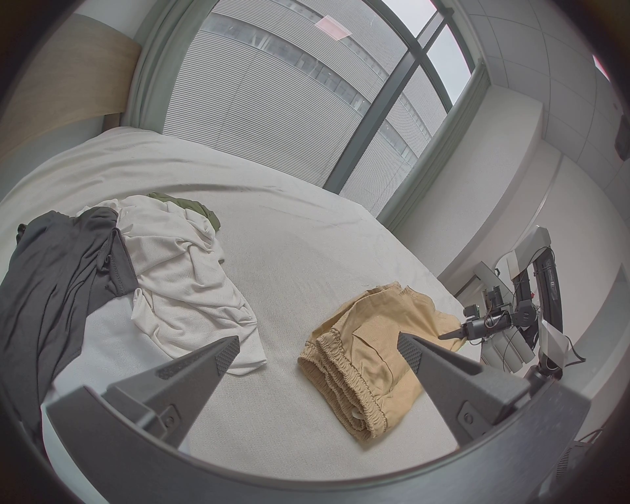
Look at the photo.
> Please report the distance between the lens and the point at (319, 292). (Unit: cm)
Around 34.0 centimetres.
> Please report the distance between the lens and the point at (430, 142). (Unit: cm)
Around 137.0 centimetres.
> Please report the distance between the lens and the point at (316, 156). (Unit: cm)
Around 125.7 centimetres.
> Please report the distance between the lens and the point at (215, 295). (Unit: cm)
Around 19.2 centimetres.
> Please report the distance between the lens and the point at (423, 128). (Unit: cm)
Around 130.0 centimetres.
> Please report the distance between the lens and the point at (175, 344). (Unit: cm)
Around 13.0 centimetres.
